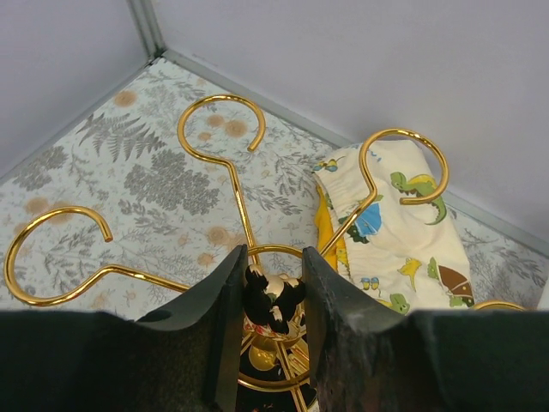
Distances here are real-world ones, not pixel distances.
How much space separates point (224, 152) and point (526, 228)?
0.490 m

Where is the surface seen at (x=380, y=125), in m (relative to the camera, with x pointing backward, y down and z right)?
(-0.531, -0.133, 0.163)

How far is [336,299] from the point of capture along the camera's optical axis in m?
0.086

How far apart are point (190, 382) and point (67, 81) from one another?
2.217 feet

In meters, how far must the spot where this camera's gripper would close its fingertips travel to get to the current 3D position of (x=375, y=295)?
0.291

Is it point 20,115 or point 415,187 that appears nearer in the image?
point 415,187

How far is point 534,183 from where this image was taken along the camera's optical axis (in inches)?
17.73

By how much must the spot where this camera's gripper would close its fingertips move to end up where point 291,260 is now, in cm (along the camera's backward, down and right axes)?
(-32.5, 5.3, 2.0)

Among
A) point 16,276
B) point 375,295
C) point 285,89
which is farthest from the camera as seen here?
point 285,89

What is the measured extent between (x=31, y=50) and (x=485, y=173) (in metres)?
0.704

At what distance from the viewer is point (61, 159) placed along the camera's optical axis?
540mm

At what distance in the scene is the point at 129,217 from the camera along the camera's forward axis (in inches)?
19.55

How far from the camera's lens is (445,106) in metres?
0.440

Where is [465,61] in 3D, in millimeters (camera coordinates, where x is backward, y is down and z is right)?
(-382, -171, 216)

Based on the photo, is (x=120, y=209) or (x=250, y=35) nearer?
(x=120, y=209)

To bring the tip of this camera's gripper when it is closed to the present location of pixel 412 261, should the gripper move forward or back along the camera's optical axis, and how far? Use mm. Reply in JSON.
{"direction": "forward", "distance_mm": 289}

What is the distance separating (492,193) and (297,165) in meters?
0.302

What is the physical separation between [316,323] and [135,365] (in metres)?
0.057

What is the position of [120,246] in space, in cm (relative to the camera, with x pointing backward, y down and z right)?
(-47.5, 5.2, -22.3)

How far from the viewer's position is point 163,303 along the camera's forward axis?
1.448 feet

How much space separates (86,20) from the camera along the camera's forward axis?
0.552 m

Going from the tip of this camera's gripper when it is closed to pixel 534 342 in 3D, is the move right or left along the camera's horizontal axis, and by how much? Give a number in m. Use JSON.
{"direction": "right", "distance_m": 0.026}

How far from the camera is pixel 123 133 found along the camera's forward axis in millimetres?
569

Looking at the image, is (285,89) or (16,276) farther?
(285,89)

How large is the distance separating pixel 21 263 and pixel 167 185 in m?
0.224

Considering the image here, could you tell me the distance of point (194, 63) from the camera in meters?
0.661

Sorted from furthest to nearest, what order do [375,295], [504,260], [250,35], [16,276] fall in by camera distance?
[250,35] → [504,260] → [16,276] → [375,295]
